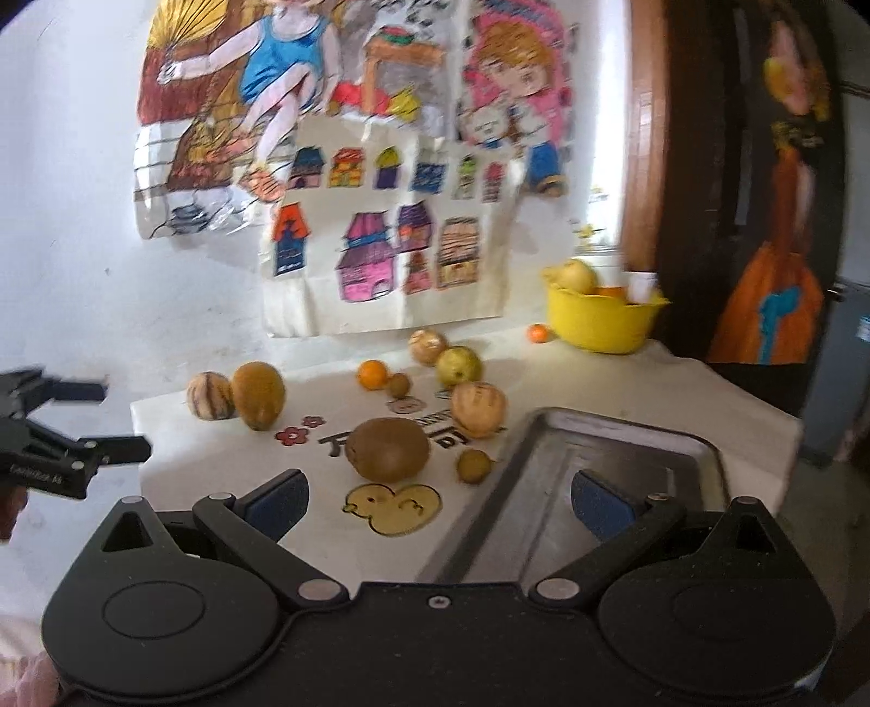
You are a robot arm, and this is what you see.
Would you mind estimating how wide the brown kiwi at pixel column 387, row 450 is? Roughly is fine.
6 centimetres
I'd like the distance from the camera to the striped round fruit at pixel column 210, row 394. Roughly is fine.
34 centimetres
